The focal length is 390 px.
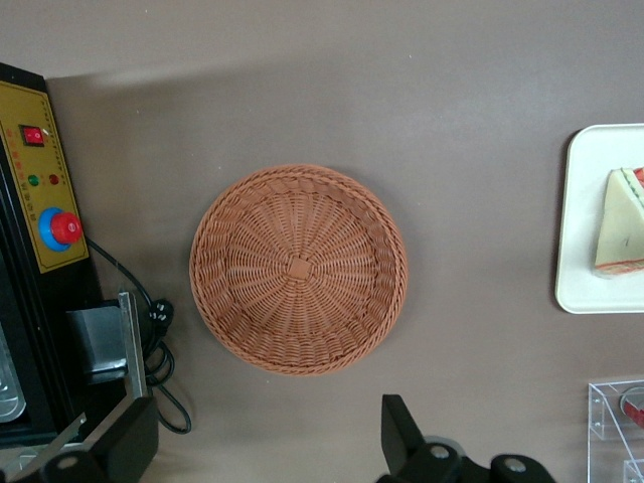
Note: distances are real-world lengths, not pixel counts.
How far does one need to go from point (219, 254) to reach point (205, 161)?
0.134 meters

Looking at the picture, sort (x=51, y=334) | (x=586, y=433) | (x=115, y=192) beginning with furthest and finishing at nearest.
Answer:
(x=586, y=433) > (x=115, y=192) > (x=51, y=334)

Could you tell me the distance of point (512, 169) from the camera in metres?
0.542

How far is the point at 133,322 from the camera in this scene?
1.726ft

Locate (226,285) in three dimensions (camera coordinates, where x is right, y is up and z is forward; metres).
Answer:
(-0.141, -0.056, 0.564)

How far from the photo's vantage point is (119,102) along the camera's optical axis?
1.786ft

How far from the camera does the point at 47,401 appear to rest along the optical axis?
47.7 cm

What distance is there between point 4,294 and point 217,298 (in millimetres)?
243

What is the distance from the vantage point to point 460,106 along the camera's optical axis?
0.529 metres

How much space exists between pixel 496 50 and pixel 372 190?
0.245 m

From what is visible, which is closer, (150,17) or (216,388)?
(150,17)

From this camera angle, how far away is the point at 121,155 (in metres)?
0.558

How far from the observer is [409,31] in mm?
515

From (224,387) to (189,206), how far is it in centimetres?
29.0

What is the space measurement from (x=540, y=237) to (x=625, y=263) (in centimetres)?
10.7

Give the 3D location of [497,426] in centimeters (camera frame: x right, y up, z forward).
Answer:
(27.3, -28.4, 61.3)

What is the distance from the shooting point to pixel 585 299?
568 mm

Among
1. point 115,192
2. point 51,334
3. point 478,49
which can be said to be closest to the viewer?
point 51,334

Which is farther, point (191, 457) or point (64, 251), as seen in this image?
point (191, 457)

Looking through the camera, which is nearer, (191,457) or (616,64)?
(616,64)

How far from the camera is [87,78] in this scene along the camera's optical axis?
0.540 m

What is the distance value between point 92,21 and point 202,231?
323 mm

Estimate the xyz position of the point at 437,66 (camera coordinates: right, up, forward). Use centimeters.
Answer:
(15.1, 24.1, 52.1)
